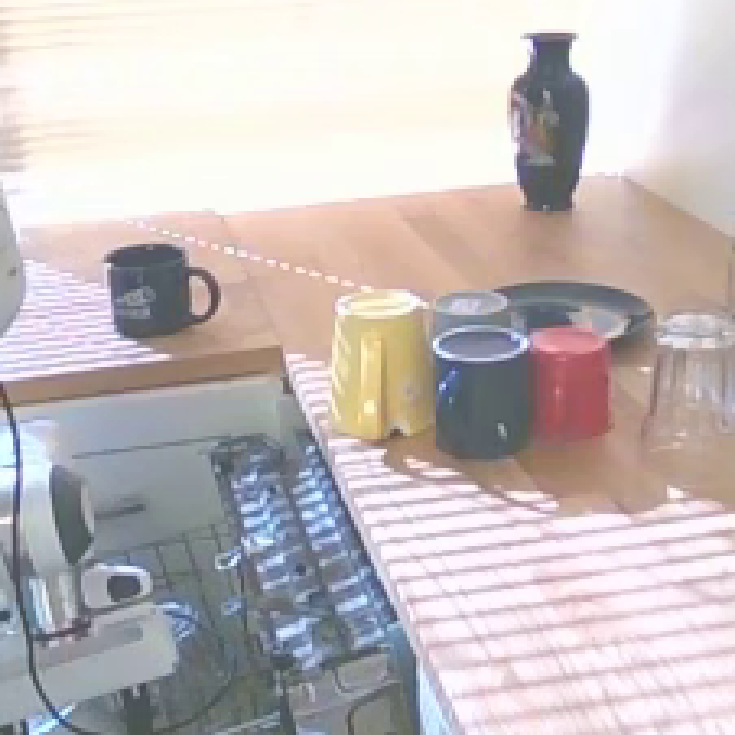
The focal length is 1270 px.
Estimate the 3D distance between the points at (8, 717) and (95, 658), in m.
0.090
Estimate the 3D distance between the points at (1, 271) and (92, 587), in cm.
34.7
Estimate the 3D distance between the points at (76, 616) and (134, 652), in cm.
6.8
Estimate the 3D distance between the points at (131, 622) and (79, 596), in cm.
6.7
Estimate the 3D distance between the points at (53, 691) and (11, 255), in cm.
42.8
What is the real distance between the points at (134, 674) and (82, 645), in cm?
5.6
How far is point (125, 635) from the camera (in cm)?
115.5
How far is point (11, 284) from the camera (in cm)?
90.0
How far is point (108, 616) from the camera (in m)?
1.137
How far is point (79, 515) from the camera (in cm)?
102.9
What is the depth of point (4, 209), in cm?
89.1
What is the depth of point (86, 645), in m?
1.140
